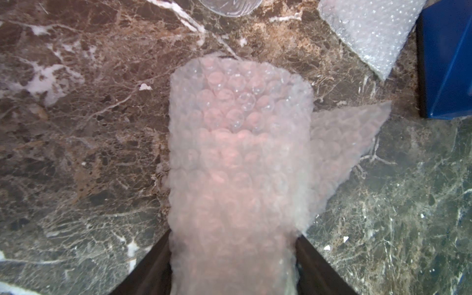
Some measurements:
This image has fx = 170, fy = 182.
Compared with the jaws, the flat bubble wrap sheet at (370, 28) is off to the right.
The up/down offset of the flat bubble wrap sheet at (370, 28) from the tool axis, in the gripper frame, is 0.114 meters up.
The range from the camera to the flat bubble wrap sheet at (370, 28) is 0.206 meters.
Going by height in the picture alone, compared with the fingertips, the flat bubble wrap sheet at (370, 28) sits higher.
